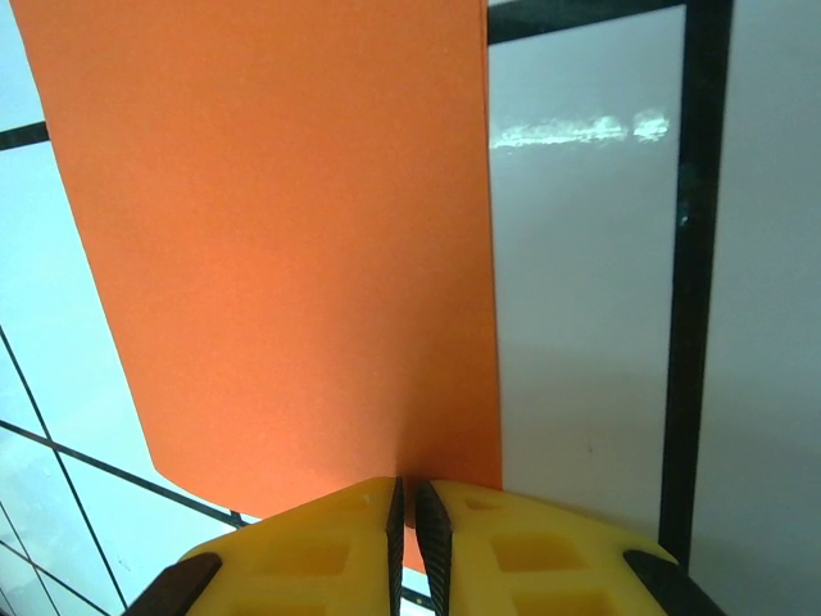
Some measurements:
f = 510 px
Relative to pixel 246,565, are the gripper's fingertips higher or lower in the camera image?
higher

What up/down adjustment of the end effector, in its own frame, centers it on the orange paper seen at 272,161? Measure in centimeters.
5.8 centimeters up

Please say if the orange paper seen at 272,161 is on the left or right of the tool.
left

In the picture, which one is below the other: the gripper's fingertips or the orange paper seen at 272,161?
the gripper's fingertips

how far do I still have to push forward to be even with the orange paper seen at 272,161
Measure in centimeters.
roughly 1.4 centimeters

